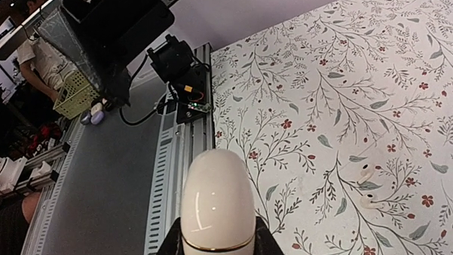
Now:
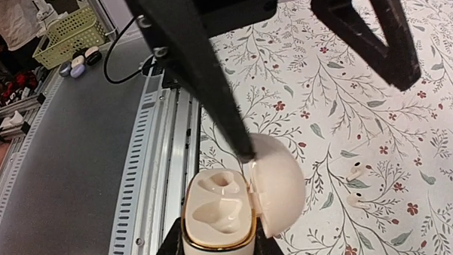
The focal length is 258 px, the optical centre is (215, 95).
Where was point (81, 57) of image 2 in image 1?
[99, 104]
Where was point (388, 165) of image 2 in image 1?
[398, 162]
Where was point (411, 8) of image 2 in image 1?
[403, 2]
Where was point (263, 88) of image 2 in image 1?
[270, 110]
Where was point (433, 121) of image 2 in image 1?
[439, 110]
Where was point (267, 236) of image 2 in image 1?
on the gripper
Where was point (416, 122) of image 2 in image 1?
[421, 114]
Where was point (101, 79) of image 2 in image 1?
[119, 123]
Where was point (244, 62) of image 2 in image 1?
[250, 88]
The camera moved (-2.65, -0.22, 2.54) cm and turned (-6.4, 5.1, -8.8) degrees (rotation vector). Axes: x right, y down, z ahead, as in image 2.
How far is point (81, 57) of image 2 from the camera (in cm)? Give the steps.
In image 1: (99, 104)
Lens distortion: too large to triangulate
Depth by eye ≈ 72.1 cm
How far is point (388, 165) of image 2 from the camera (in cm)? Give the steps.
In image 1: (398, 162)
Lens distortion: too large to triangulate
Depth by eye ≈ 27.9 cm
